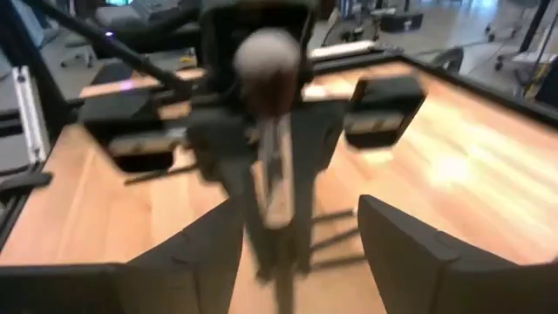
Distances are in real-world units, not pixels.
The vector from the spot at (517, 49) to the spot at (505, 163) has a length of 368.8 centimetres.
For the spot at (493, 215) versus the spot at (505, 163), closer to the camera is the spot at (493, 215).
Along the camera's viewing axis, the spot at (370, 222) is 9.4 centimetres out.
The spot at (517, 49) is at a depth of 300.8 centimetres.
